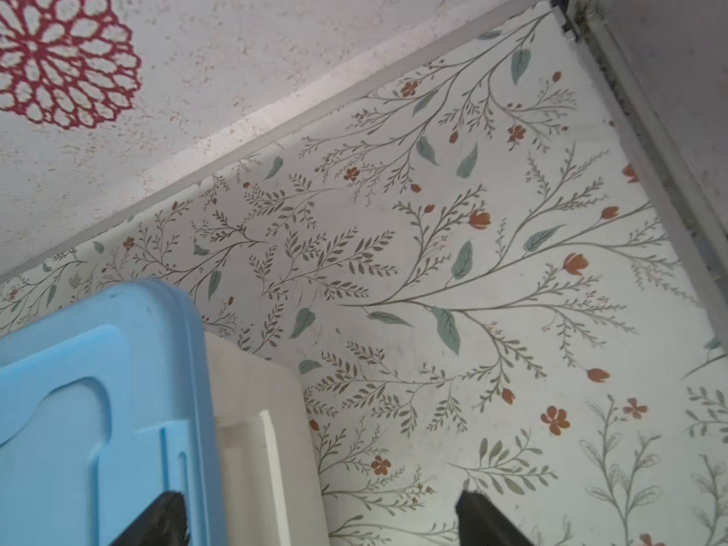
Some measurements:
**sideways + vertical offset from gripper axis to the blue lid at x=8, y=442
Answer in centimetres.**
15.9 cm to the left, then 5.1 cm down.

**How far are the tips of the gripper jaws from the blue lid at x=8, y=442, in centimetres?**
18.3 cm.

